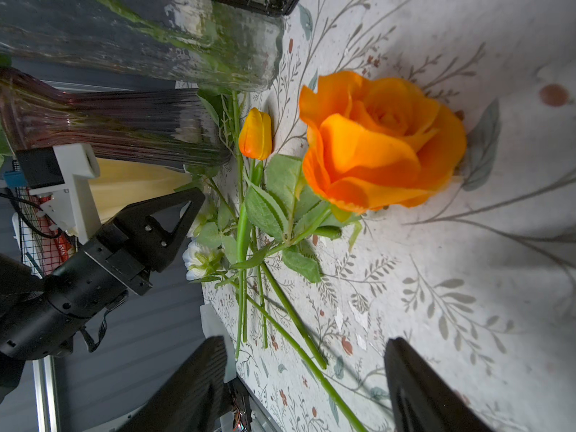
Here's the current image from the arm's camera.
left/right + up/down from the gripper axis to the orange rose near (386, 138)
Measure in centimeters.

2.7 cm right; 7.1 cm up

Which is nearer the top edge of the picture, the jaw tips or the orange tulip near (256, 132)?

the orange tulip near (256, 132)

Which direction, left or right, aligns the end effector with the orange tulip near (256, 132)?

left

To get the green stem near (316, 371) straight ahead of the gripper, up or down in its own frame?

down

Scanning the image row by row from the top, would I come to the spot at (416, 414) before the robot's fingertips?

nope

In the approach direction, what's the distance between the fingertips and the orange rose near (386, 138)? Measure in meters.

0.025 m

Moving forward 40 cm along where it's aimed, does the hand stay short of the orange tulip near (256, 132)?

nope

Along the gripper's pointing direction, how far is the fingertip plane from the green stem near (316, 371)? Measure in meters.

0.071 m

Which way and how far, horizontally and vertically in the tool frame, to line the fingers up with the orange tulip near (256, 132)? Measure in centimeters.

5.2 cm left; 4.6 cm up

